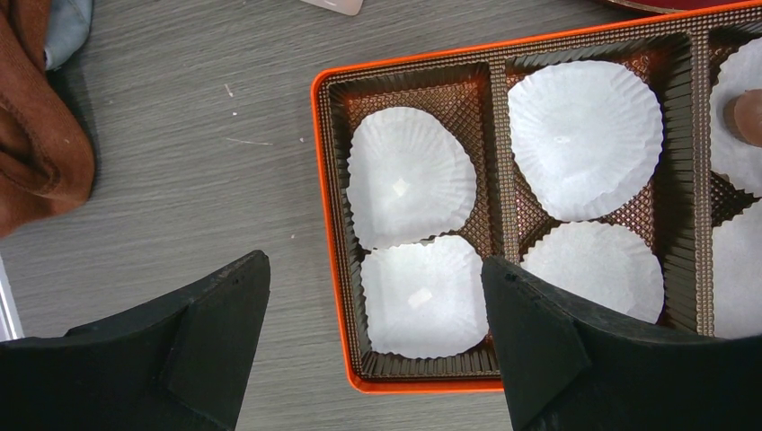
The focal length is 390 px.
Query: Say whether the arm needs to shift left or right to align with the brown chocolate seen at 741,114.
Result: right
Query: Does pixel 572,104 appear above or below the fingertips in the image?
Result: above
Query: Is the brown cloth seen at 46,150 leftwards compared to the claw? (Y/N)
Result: Y
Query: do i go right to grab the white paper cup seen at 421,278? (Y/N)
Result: Y
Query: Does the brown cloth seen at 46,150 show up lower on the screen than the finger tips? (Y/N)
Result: N
